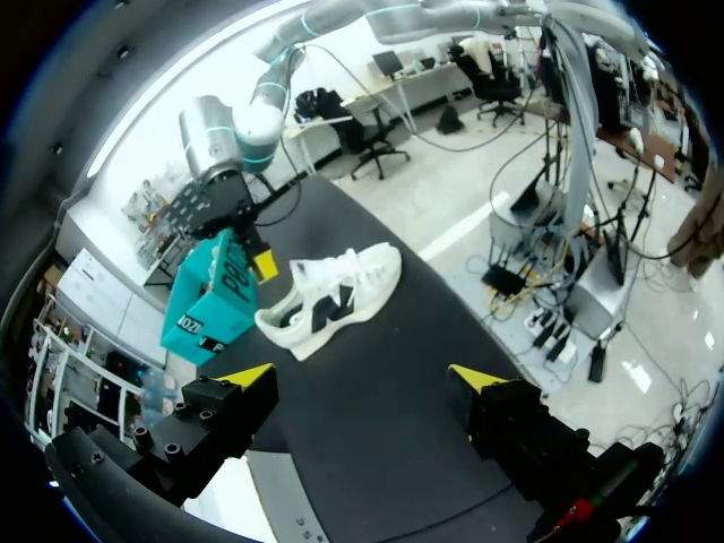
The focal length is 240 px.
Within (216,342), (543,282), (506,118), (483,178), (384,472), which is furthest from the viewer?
(506,118)

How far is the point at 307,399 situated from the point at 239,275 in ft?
1.350

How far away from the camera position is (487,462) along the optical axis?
212 mm

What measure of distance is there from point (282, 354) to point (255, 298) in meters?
0.231

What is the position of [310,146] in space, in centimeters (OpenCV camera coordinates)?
(-72.4, -181.4, 289.8)

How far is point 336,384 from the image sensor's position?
381mm

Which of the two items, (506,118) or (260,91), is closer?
(260,91)

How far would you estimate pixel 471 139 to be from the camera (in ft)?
6.795

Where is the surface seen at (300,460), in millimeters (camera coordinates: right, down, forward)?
(-107, 314, 311)

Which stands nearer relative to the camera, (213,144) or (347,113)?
(213,144)

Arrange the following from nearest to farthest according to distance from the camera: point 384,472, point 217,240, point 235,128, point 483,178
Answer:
point 384,472, point 235,128, point 217,240, point 483,178

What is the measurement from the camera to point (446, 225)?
152.4 centimetres

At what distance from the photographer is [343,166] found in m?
2.831

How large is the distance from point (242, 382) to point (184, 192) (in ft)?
10.344

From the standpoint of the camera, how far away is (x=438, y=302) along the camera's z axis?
1.282 feet

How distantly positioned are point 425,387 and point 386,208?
5.792 ft

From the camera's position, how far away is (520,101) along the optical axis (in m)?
2.131

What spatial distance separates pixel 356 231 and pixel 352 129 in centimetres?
181.0

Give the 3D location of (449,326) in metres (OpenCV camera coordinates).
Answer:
(0.138, 0.077, 0.357)

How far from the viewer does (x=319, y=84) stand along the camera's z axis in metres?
2.362

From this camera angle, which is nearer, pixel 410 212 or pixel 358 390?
pixel 358 390

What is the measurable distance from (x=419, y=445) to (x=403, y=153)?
2.496 meters

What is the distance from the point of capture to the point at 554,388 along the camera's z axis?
64.3cm
